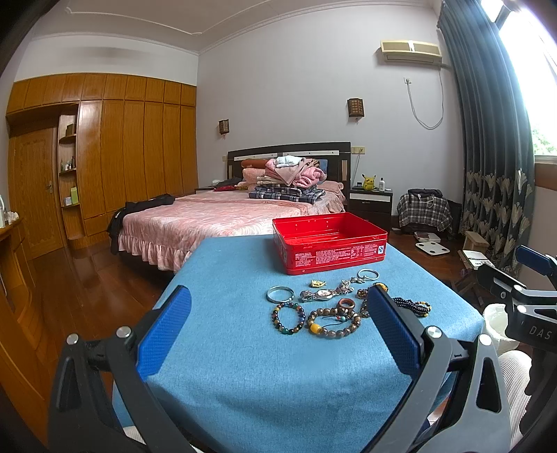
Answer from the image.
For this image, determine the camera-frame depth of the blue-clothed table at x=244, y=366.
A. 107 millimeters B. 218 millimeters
B
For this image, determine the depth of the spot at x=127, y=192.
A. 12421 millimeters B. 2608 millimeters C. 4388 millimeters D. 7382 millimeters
B
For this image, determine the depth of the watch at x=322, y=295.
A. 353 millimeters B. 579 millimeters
A
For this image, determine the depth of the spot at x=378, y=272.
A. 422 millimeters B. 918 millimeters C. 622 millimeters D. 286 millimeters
A
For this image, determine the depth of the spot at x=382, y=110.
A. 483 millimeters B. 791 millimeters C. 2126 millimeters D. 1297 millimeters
C
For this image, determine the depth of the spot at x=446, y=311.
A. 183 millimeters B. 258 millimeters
B
